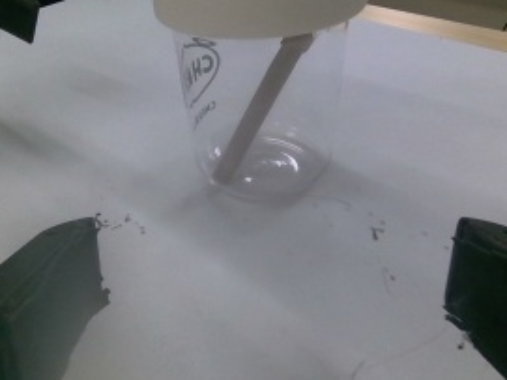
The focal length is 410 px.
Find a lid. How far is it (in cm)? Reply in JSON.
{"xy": [206, 10], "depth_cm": 13.0}
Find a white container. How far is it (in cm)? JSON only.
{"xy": [259, 32], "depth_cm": 13.1}
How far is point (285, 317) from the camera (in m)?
0.156
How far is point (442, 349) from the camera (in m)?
0.143
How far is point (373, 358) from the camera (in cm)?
14.2
